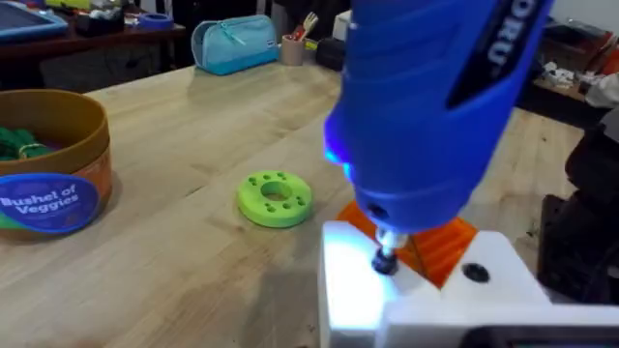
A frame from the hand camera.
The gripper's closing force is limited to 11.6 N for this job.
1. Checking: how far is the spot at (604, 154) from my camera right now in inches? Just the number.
13.2
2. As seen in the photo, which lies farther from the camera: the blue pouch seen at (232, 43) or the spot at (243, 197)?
blue pouch seen at (232, 43)
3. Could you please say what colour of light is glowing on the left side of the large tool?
Blue.
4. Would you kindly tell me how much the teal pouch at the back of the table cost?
I'm sorry, but the photo can't tell me what the pouch cost.
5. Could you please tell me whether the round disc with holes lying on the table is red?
No, it's green.
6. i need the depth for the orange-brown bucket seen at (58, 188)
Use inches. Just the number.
12.2
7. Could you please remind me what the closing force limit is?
11.6 N.
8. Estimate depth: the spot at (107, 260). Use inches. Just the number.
13.0
